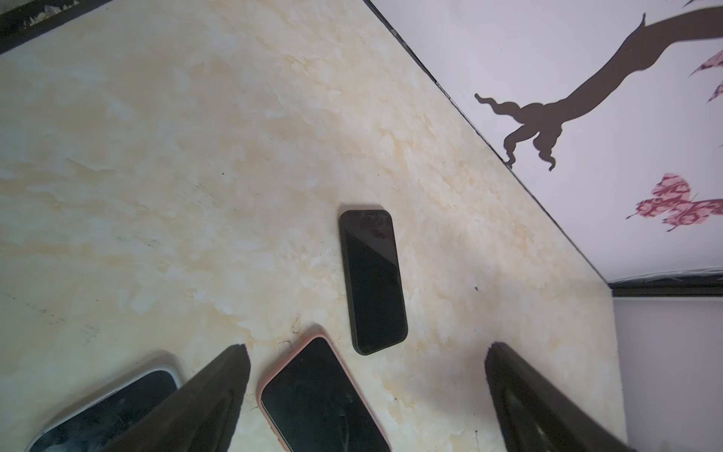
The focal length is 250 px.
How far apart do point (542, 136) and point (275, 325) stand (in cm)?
60.5

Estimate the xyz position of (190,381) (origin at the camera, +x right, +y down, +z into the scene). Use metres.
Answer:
(-0.049, 0.043, 0.071)

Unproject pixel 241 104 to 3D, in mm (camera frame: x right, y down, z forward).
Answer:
(-133, -110, 269)

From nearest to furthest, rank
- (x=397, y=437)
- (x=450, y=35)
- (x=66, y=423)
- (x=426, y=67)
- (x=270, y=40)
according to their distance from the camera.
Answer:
1. (x=66, y=423)
2. (x=397, y=437)
3. (x=270, y=40)
4. (x=450, y=35)
5. (x=426, y=67)

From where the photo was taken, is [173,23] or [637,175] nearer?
[173,23]

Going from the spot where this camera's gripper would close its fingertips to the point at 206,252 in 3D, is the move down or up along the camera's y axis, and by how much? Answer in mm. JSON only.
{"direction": "up", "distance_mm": 21}

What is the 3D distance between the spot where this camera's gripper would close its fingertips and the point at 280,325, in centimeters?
17.4

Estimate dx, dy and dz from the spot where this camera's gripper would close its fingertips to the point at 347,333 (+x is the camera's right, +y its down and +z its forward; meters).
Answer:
(-0.018, 0.069, 0.181)

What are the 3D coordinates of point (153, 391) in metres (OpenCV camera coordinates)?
(-0.148, 0.115, 0.176)

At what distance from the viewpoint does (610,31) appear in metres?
0.382

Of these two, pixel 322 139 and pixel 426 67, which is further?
pixel 426 67

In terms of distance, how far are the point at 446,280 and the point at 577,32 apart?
0.416 m

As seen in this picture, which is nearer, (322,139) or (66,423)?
(66,423)

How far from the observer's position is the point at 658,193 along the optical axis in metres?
0.543

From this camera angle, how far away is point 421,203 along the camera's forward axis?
386 mm

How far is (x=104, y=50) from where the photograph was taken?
0.216 meters

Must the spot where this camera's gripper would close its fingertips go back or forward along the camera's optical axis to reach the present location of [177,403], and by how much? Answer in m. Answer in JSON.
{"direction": "back", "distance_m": 0.030}

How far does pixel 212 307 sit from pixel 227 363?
0.160 m

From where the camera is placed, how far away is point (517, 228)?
524mm

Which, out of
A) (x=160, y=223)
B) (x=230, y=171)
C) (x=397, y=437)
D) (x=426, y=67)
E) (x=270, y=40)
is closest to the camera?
(x=160, y=223)

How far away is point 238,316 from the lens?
224mm

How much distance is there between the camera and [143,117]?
0.220 m

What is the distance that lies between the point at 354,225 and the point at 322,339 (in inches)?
4.63

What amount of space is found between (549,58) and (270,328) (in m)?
0.570

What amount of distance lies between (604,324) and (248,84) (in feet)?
3.009

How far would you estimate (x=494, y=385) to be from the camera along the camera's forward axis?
0.091 m

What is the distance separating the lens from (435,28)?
45.5 cm
